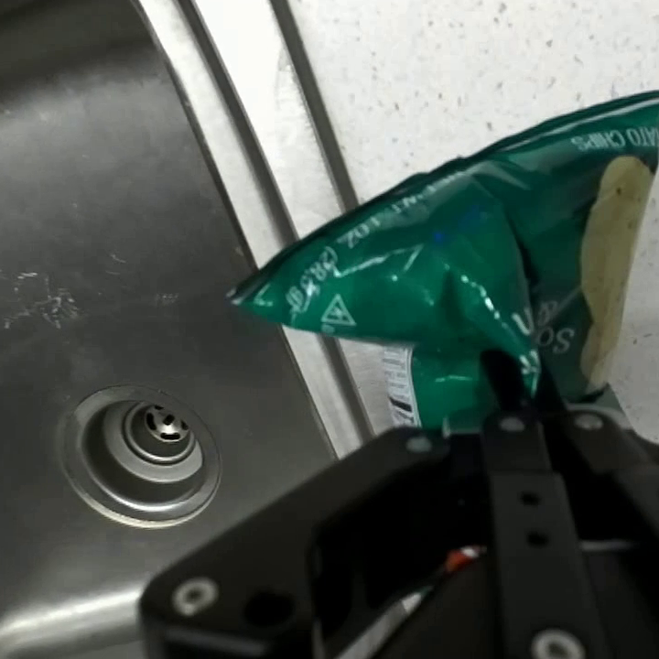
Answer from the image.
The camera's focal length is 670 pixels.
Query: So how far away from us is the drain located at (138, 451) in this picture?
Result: around 51.4 cm
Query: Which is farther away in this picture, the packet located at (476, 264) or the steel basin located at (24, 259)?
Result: the steel basin
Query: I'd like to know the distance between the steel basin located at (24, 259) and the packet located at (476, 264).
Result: around 38.2 cm
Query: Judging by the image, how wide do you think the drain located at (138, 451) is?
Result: around 11.4 cm
